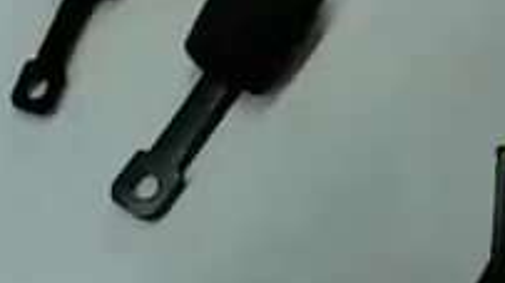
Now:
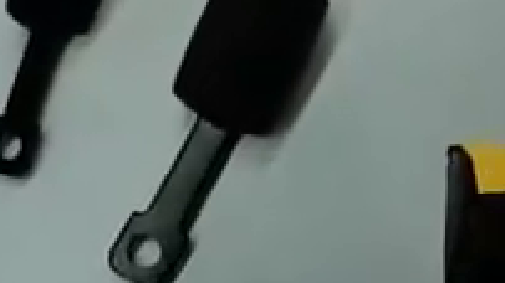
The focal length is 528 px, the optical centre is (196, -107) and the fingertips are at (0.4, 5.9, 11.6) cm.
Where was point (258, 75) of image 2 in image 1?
[259, 41]
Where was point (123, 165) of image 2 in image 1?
[134, 110]
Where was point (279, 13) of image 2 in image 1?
out of view
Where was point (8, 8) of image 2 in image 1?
out of view
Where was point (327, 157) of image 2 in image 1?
[320, 116]
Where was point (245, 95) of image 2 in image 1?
[246, 57]
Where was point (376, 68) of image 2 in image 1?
[370, 44]
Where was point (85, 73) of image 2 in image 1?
[110, 30]
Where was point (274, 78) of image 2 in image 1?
[275, 45]
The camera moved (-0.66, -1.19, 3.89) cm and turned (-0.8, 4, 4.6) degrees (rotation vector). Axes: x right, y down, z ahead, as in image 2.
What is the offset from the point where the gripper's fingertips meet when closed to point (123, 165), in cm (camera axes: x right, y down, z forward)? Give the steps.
In image 1: (134, 110)
Lens distortion: too large to triangulate
Depth ≈ 21.6 cm
Right of the camera ≈ -3.3 cm
Down from the camera ≈ 12.4 cm
From the fingertips = (right, down, depth) - fingertips = (-3.3, 12.4, 21.6) - (0.4, 5.9, 11.6) = (-3.7, 6.5, 10.0) cm
Between the fingers? no
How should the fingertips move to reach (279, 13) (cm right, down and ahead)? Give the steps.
In image 1: out of view, so can't triangulate
Depth ≈ 22.1 cm
Right of the camera ≈ 3.6 cm
Down from the camera ≈ 5.2 cm
From the fingertips = (right, down, depth) - fingertips = (3.6, 5.2, 22.1) - (0.4, 5.9, 11.6) = (3.2, -0.7, 10.5) cm
Between the fingers? no
